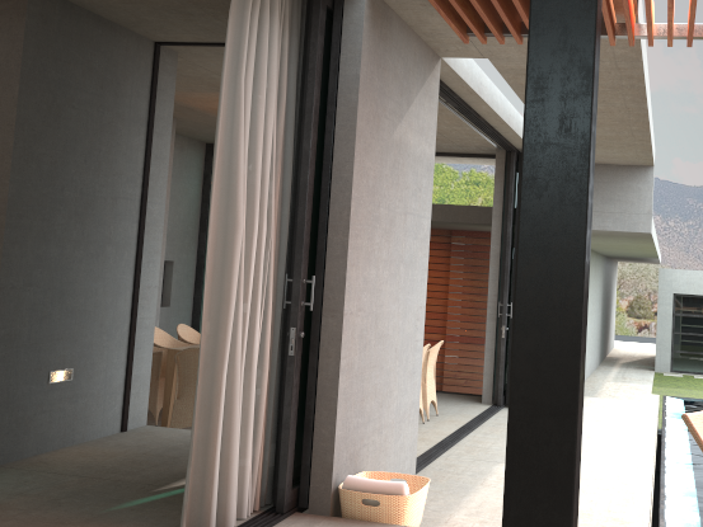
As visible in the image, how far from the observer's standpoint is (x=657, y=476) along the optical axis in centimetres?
1694

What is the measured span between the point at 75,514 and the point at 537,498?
4.33 m

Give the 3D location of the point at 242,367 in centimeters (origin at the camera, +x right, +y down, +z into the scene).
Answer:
(-56, 53, 586)

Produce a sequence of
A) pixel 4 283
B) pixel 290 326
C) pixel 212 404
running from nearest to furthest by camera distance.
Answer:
pixel 212 404 < pixel 290 326 < pixel 4 283

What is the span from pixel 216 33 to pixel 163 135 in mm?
1127

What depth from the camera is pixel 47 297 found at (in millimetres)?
7409

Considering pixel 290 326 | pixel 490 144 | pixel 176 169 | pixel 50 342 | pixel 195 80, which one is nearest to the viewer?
pixel 290 326

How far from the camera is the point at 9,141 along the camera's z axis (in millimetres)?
6873

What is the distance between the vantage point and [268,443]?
20.7ft

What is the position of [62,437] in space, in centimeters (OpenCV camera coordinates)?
(-193, 115, 776)

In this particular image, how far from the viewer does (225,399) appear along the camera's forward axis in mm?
5739

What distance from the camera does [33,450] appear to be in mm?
7415

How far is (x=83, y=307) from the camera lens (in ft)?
25.8

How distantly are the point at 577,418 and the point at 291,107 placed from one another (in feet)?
14.9

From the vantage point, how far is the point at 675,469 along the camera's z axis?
1045 centimetres

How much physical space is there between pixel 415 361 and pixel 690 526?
225 cm

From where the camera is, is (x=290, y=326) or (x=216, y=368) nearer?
(x=216, y=368)

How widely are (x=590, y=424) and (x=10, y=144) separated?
834 cm

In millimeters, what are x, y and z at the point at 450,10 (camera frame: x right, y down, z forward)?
(560, -1428, 6236)

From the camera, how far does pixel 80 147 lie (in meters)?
7.64

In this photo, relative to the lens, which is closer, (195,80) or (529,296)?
(529,296)

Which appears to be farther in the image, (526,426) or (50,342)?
(50,342)

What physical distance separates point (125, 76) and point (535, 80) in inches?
257
